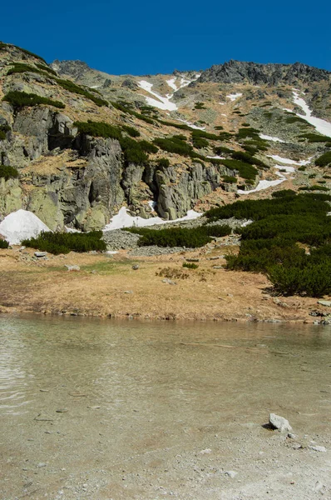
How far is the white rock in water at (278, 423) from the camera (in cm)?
432.0
